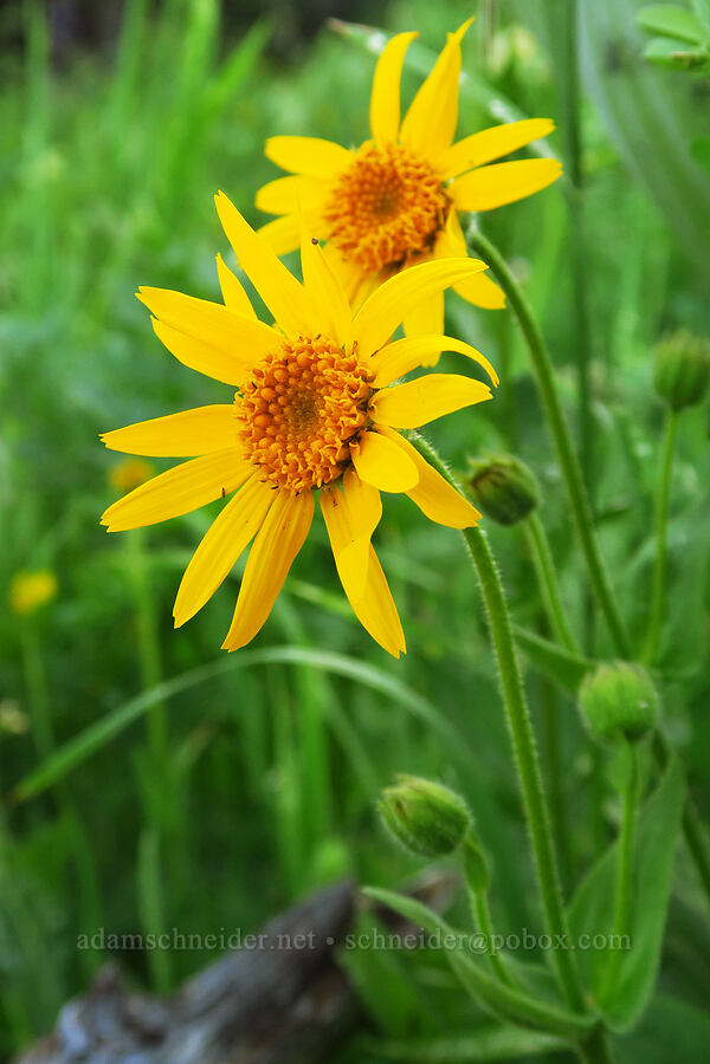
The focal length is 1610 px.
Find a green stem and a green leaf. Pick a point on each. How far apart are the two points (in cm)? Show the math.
Green stem: at (520, 746), depth ≈ 20.0 cm
Green leaf: at (643, 904), depth ≈ 22.4 cm
Gap in the image plane ≈ 3.2 cm
Depth gap = 22.4 − 20.0 = 2.4 cm
Distance = √(gap in the image plane² + depth gap²) = √(3.2² + 2.4²) = 4.0 cm
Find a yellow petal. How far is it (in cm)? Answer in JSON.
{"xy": [269, 564], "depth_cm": 19.8}
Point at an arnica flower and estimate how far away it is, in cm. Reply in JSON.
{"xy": [297, 427], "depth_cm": 20.0}
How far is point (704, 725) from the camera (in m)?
0.292
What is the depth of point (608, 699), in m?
0.212
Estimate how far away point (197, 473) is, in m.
0.201
